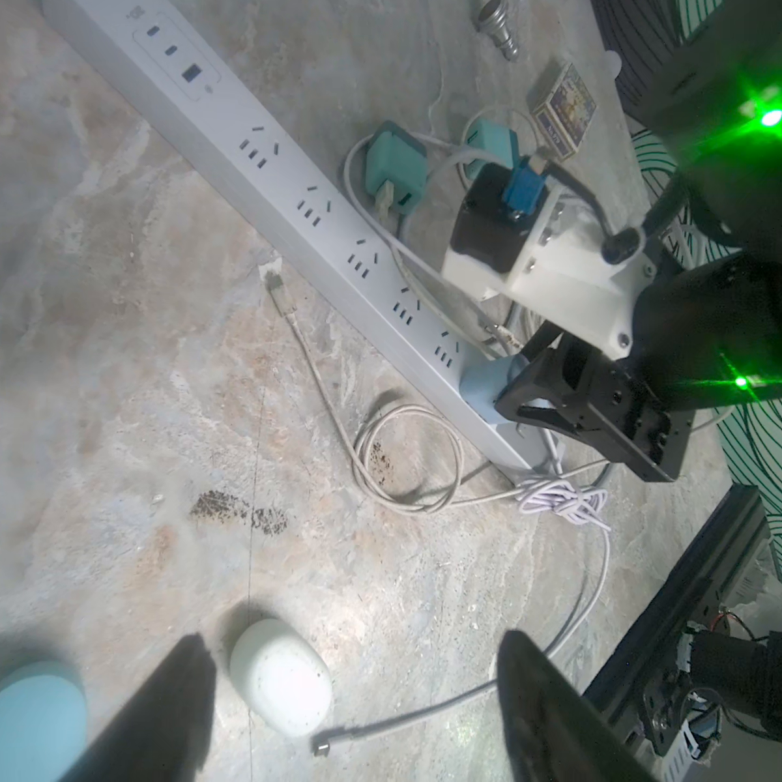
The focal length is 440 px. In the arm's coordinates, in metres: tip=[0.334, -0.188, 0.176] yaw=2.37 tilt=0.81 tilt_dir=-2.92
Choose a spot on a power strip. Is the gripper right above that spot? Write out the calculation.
Power strip: pixel (141, 44)
Where the gripper would land: (196, 550)
Offset right in the image ≈ -0.051 m
Offset up in the image ≈ 0.248 m
Image right, in the arm's axes = (cos(yaw), sin(yaw)) = (cos(2.37), sin(2.37)) = (-0.717, 0.697)
Image up, in the arm's axes = (-sin(yaw), cos(yaw)) = (-0.697, -0.717)
Move = offset right × image right + offset up × image up = -0.051 × (-0.717, 0.697) + 0.248 × (-0.697, -0.717) = (-0.136, -0.213) m
Goal = tip + move = (0.334, -0.188) + (-0.136, -0.213) = (0.198, -0.401) m
Length of the move = √((-0.136)² + (-0.213)²) = 0.253 m
Lined up (within 0.02 m)? 0.253 ≥ 0.02, so no
